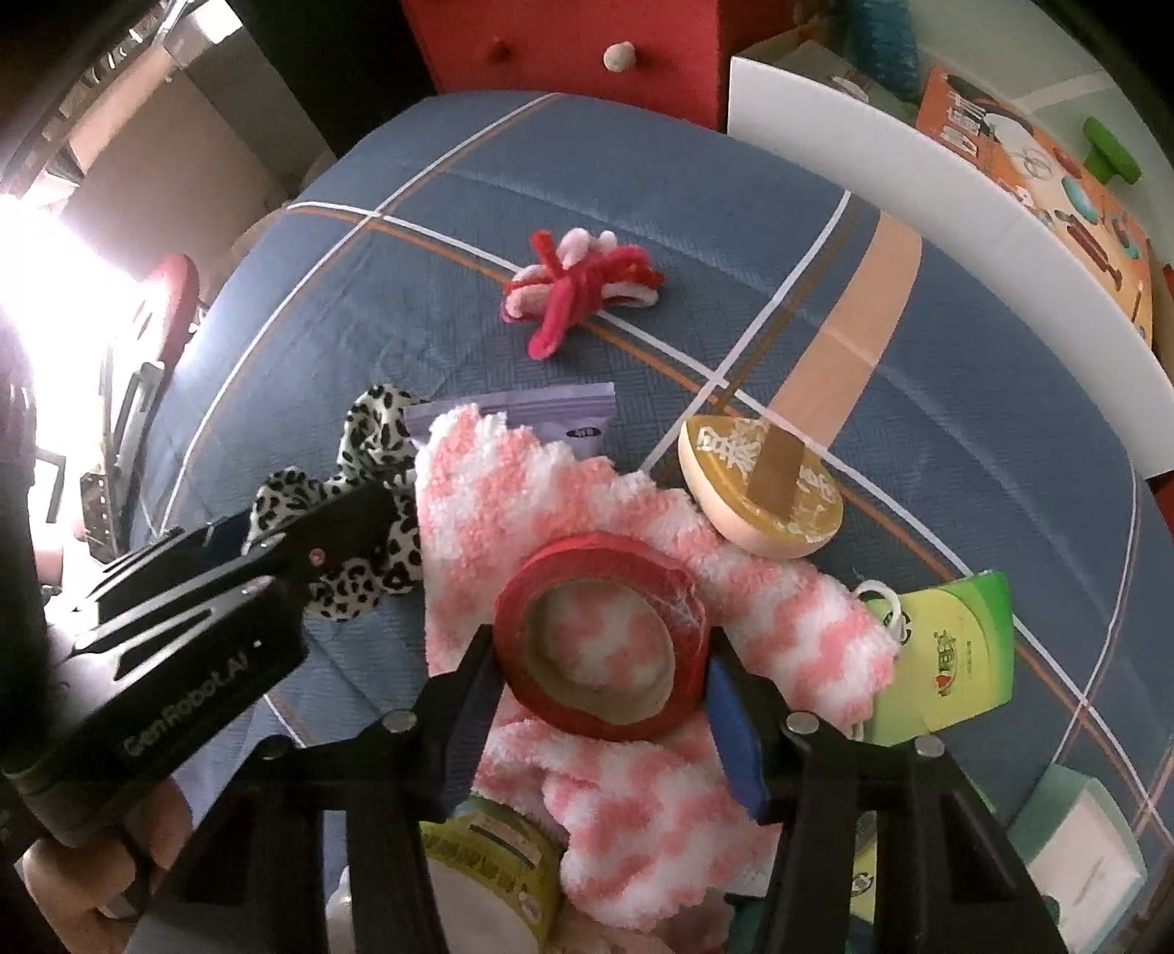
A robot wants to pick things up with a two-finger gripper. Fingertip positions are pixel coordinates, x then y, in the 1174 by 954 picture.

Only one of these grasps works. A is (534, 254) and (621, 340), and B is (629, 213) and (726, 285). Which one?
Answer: A

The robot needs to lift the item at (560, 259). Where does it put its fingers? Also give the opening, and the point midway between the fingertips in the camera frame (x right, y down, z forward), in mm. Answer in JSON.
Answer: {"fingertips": [[525, 255], [629, 341]], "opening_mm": 61, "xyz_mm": [-8, -83, 152]}

